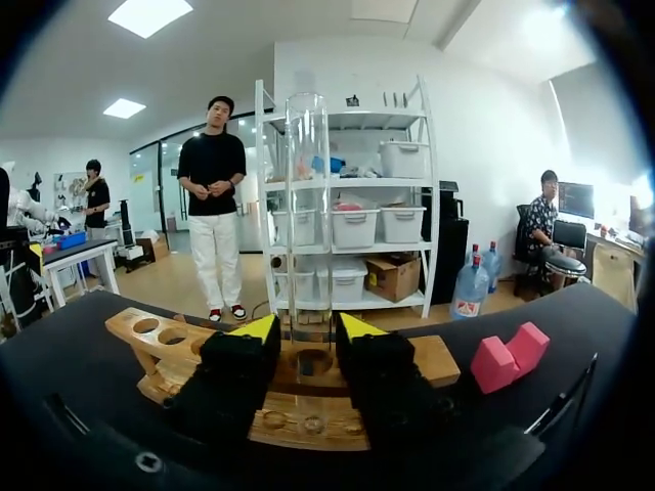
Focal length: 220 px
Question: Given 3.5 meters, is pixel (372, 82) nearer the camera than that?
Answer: Yes

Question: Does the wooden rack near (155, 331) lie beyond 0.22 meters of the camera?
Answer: No

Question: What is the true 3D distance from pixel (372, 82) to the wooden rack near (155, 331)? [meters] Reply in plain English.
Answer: Close to 2.11 meters.

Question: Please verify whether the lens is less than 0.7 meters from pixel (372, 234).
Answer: No

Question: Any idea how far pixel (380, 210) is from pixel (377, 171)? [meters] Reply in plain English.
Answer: ~0.60 meters

